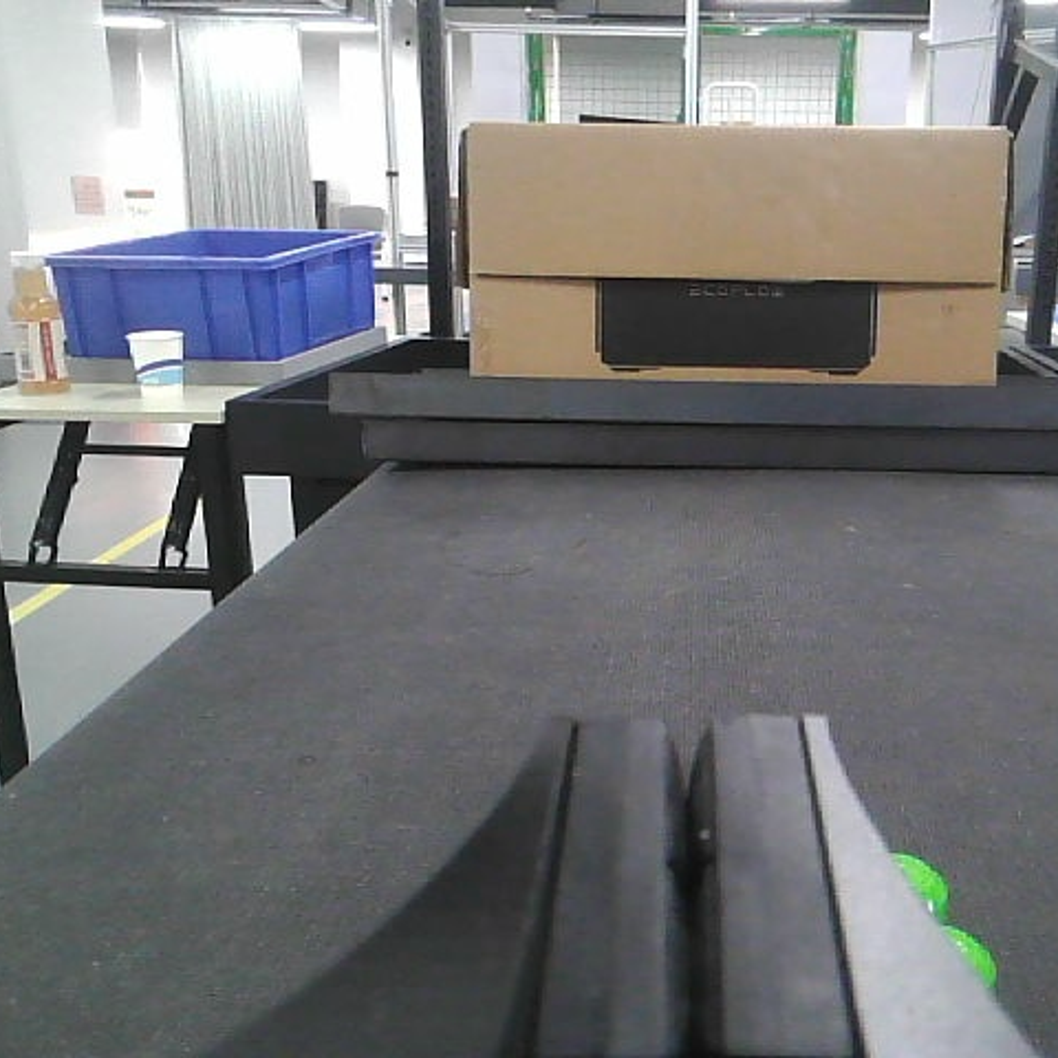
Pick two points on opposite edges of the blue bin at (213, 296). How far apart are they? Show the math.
Physical span ≈ 46.9 cm
Edges: (58, 296), (373, 296)
Span in pixels = 373 − 58 = 315 px
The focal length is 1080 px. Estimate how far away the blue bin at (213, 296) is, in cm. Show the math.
Depth = focal length × physical span ÷ span in pixels = 1080 × 46.9 ÷ 315 = 160.8 cm
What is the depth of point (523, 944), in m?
0.077
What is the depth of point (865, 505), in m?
0.844
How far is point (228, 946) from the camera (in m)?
0.358
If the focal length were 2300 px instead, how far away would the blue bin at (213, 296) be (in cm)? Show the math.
Depth = focal length × physical span ÷ span in pixels = 2300 × 46.9 ÷ 315 = 342.4 cm
